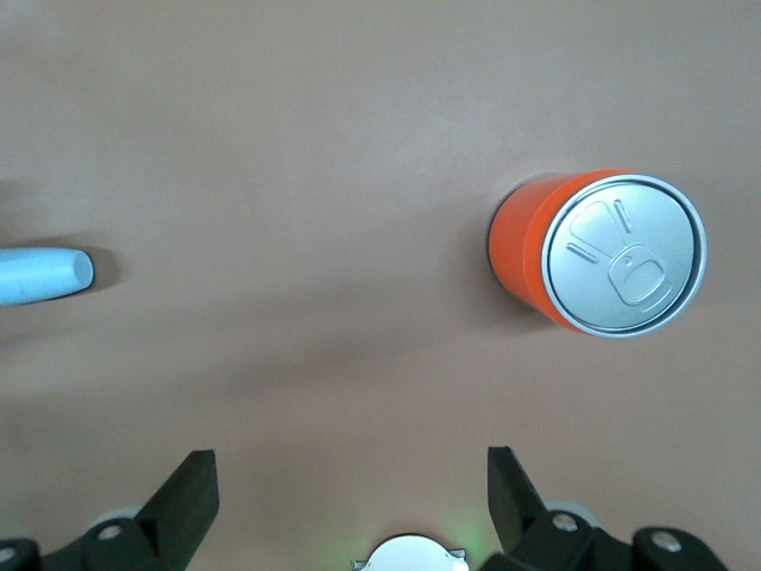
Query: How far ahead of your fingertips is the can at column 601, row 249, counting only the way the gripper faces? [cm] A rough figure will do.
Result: 30 cm
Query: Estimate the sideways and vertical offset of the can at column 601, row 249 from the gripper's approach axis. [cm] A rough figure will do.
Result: right 23 cm; up 6 cm
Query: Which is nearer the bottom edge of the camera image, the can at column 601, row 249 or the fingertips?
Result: the fingertips
